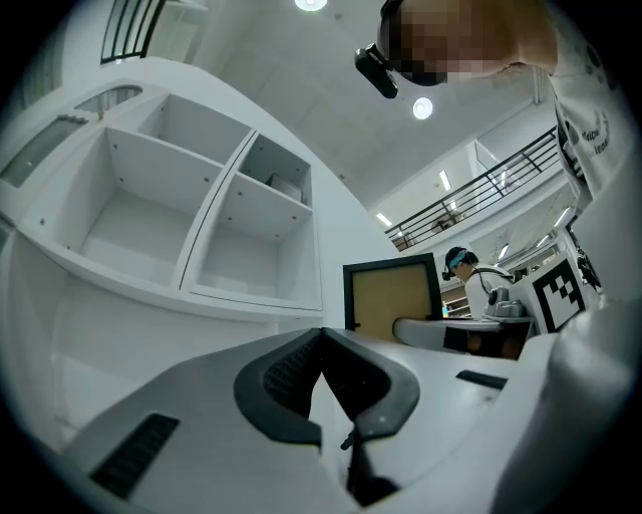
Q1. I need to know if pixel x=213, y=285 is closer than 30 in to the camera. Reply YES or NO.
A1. YES.

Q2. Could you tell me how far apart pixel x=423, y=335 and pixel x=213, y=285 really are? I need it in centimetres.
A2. Approximately 53.7 cm.

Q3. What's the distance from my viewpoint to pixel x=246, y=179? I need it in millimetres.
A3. Approximately 363 mm.

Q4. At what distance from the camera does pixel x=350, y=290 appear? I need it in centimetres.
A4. Approximately 18.7 cm.

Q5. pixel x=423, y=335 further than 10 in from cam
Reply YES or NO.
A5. NO.

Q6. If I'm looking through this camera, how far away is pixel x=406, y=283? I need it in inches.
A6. Approximately 6.2 in.

